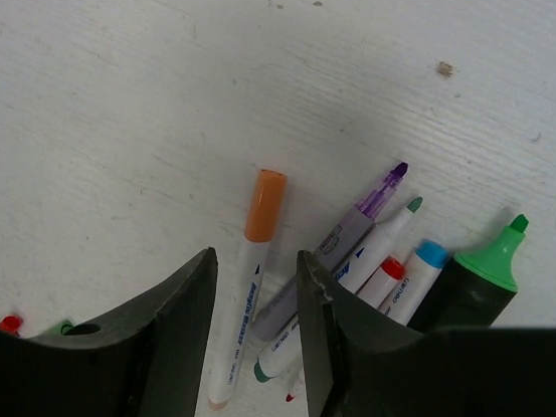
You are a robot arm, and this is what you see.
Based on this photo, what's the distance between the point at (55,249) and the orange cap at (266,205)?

12 centimeters

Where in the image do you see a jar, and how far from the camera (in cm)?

This photo doesn't show any jar.

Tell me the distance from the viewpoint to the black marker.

15 centimeters

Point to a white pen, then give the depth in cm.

(242,321), 19 centimeters

